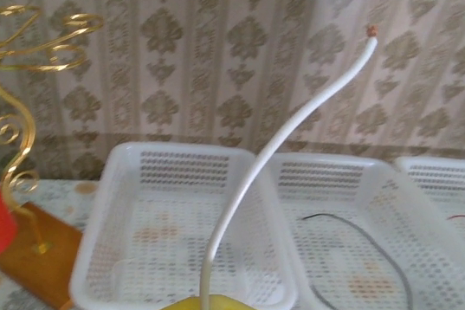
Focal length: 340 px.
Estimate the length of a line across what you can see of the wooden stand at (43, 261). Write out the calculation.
Physical size ≈ 12.3 cm
Endpoints: (27, 289), (66, 223)
Apparent size = sqrt((66 - 27)^2 + (289 - 223)^2) = 77 px
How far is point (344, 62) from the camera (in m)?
0.601
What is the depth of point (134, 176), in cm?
64.0
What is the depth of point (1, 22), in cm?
51.6
